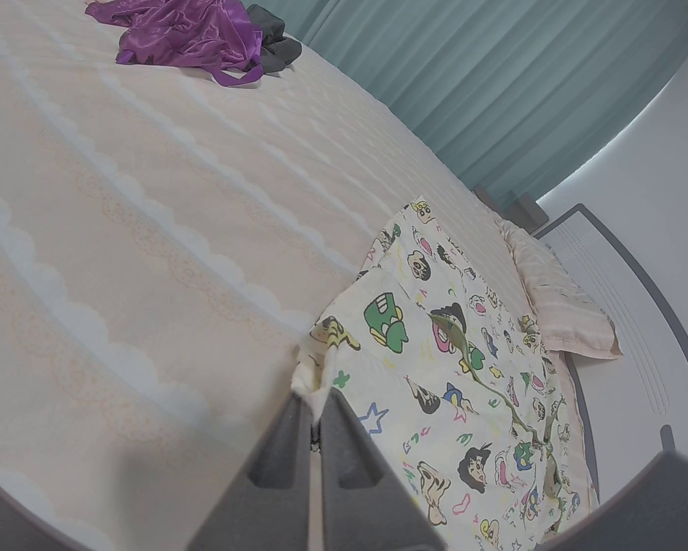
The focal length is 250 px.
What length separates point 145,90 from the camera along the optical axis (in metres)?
0.167

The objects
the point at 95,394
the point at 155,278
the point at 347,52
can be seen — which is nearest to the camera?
the point at 95,394

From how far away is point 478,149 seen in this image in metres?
1.378

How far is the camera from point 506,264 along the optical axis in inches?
30.25

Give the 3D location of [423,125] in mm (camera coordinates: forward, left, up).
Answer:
(1347, -491, 874)

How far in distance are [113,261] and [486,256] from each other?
0.710 m

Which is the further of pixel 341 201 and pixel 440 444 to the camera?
pixel 341 201

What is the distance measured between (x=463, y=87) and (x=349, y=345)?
1.628 m

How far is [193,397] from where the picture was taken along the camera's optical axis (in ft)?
0.325

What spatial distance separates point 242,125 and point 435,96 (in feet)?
4.746

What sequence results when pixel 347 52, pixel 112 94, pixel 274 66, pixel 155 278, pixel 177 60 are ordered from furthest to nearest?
pixel 347 52
pixel 274 66
pixel 177 60
pixel 112 94
pixel 155 278

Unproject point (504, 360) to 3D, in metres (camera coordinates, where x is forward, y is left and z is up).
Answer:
(0.328, -0.229, -0.121)

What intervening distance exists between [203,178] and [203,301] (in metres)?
0.103

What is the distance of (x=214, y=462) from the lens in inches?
3.54

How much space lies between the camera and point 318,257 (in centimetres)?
20.5

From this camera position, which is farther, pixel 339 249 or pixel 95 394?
pixel 339 249

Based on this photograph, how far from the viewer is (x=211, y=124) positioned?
0.206m

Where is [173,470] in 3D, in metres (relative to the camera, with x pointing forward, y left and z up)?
(0.077, 0.068, -0.084)

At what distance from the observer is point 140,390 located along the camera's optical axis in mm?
85

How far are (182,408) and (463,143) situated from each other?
173.0cm

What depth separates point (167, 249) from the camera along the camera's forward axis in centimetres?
12.4

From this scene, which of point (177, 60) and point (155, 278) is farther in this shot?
point (177, 60)

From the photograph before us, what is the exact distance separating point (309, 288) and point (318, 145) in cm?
23.8
